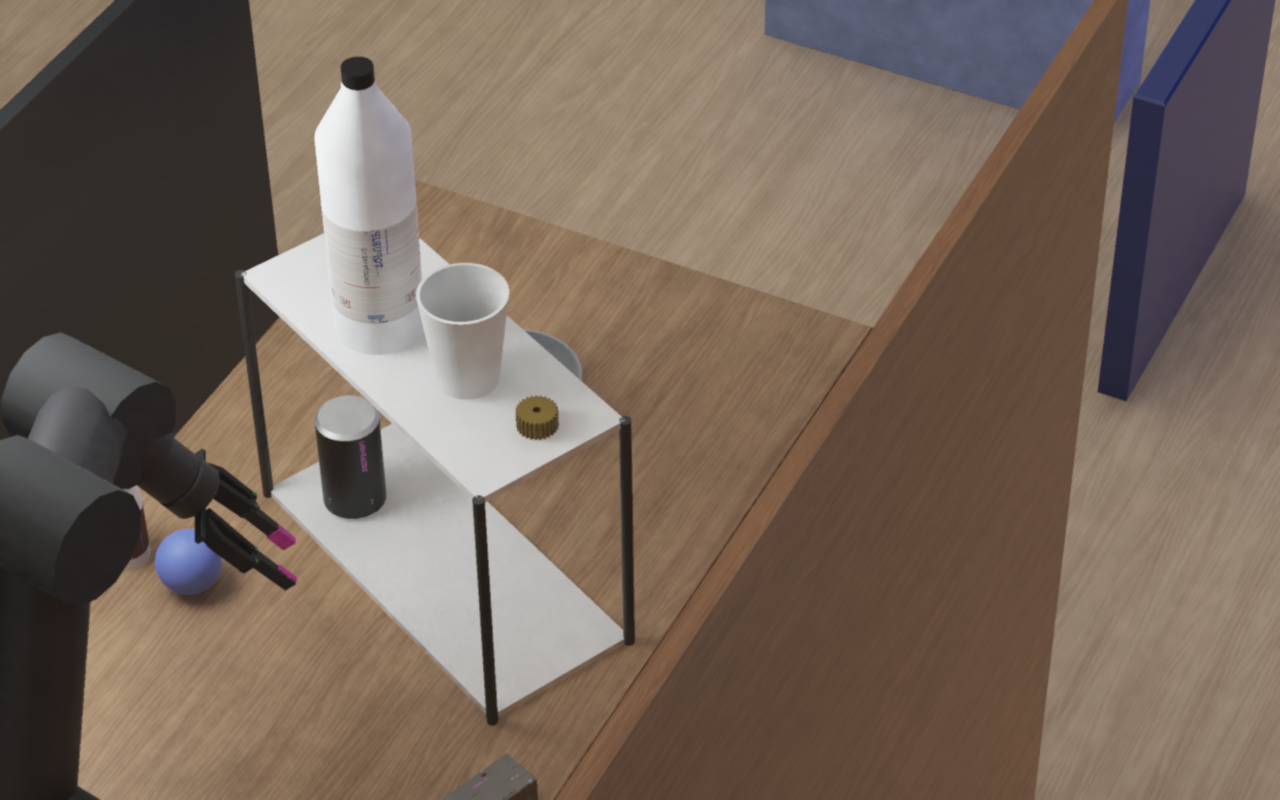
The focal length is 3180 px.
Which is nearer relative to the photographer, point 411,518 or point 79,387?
point 79,387

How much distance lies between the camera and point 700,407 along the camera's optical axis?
342.3cm

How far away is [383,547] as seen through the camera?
3263mm

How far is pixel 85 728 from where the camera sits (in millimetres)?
3100

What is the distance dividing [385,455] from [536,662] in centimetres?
33.9

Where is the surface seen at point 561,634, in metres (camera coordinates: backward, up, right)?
(-3.173, -0.234, -0.078)

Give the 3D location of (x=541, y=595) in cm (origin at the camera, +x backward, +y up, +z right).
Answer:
(-321.2, -19.7, -9.9)

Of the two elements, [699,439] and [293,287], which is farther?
[699,439]

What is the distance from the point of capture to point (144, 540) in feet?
10.64

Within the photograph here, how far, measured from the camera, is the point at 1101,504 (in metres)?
4.38

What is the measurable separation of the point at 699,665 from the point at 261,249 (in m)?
1.54

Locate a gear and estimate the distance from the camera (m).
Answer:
(537,417), 2.941 m

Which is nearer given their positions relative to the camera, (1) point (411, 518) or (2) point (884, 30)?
(1) point (411, 518)

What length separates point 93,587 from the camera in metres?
2.68

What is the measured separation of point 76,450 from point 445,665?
0.55 meters

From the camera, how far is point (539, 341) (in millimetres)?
3426

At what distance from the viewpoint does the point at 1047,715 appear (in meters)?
4.10

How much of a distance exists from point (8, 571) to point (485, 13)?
267.4cm

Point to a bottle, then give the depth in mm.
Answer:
[369,215], 2917 mm
